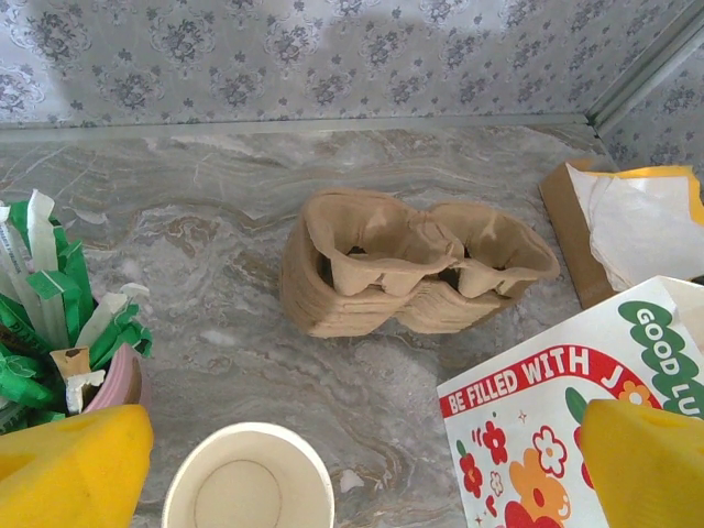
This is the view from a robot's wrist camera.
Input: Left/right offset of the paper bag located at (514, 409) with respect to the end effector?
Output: Right: 11.9 cm.
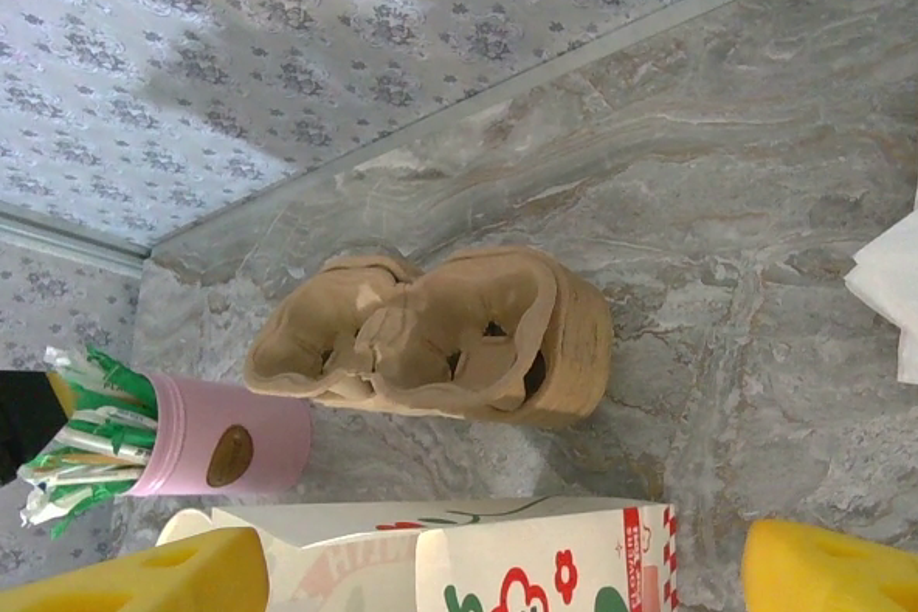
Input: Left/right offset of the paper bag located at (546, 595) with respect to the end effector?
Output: Right: 1.9 cm.
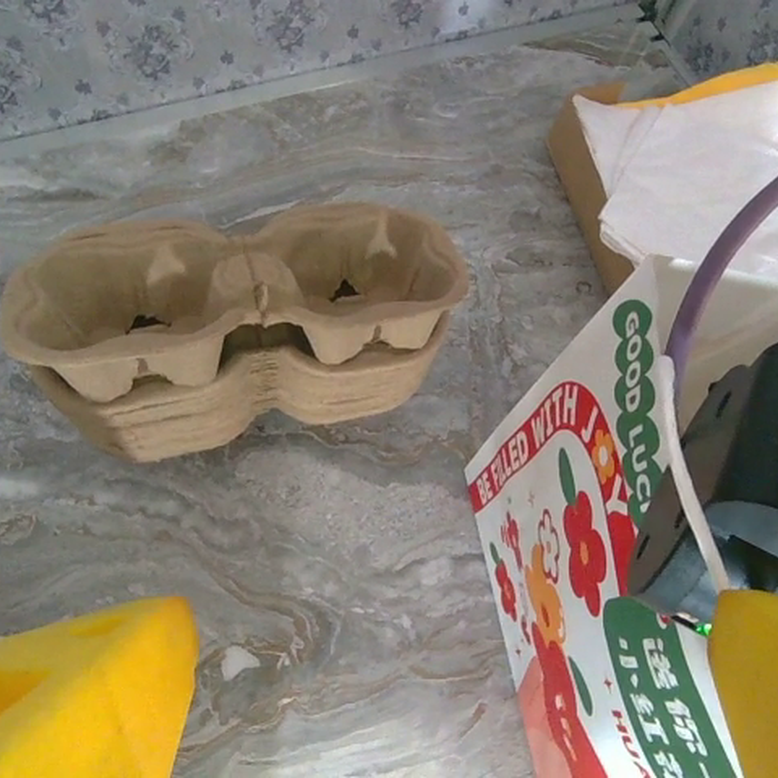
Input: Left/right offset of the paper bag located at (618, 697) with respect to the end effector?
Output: Right: 6.5 cm.
